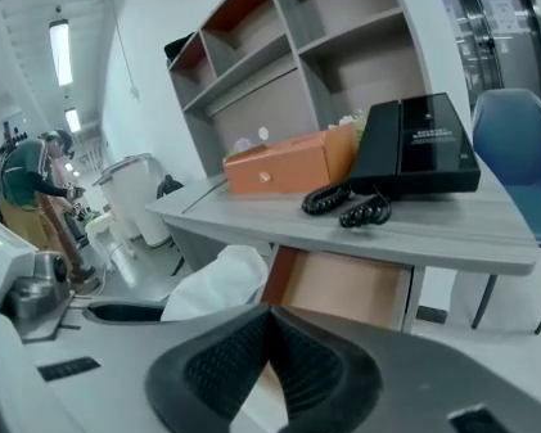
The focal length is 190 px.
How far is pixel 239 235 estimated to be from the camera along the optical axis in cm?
36.3

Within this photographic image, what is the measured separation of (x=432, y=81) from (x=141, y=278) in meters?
1.638

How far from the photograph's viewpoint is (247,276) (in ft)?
0.450

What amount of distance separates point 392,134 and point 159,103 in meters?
1.458

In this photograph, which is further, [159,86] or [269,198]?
[159,86]

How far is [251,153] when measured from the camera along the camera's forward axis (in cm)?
43.9

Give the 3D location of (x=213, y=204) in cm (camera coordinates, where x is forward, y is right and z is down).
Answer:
(40.2, -12.1, -2.4)

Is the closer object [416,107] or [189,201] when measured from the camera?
[416,107]

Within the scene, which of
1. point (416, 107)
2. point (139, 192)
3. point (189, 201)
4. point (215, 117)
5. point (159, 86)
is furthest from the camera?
point (139, 192)

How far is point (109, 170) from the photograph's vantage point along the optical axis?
3.957ft

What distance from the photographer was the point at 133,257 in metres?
1.479

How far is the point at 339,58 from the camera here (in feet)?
1.336

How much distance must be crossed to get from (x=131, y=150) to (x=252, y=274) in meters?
2.811

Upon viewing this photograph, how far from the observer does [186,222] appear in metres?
0.549

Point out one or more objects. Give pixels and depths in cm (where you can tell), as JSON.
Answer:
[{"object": "brown drawer", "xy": [352, 289], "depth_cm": 25.7}, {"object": "black telephone", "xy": [416, 149], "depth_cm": 15.6}, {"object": "blue chair", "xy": [524, 162]}]

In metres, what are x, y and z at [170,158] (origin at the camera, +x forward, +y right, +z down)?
(1.381, -0.791, -0.451)

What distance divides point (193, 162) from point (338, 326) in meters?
1.276

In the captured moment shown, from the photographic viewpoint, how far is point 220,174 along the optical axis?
33.87 inches
